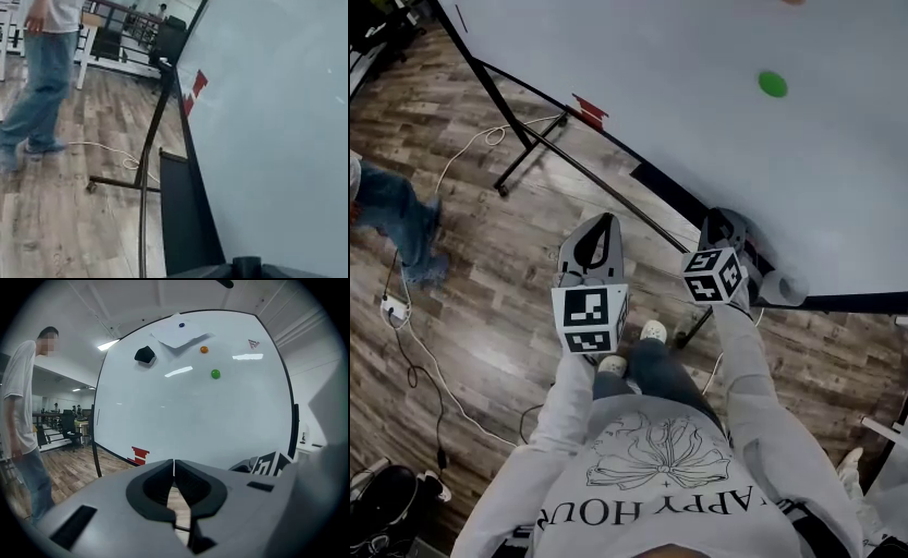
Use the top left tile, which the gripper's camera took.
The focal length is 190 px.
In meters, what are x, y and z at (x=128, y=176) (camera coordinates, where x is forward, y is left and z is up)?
(1.659, 0.382, -0.297)

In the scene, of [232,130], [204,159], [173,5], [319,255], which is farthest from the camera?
[173,5]

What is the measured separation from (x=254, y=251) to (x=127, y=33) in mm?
4182

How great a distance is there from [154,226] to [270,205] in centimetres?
134.8

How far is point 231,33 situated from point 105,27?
142.42 inches

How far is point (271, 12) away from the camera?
19.5 centimetres

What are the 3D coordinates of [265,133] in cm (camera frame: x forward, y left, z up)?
(14.2, -7.1, 0.6)

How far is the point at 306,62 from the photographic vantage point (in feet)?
0.386

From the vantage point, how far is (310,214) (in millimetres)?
80

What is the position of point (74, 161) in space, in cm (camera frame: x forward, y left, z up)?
(163.3, 82.0, -16.6)

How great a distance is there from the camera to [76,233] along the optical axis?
3.737 ft

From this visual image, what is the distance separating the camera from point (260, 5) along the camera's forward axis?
235 millimetres

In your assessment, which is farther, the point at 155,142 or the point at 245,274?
the point at 155,142

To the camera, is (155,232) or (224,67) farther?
(155,232)

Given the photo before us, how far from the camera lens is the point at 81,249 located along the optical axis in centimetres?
106.3

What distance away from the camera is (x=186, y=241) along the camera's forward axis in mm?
173

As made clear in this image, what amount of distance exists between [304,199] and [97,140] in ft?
6.662

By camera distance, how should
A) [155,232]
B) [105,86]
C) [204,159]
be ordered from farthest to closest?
1. [105,86]
2. [155,232]
3. [204,159]

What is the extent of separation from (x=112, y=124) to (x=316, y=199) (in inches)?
89.53

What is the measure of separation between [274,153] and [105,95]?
2.881 m

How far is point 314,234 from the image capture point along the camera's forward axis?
73mm

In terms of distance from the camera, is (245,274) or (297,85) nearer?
(245,274)

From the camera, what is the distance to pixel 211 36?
43.8cm
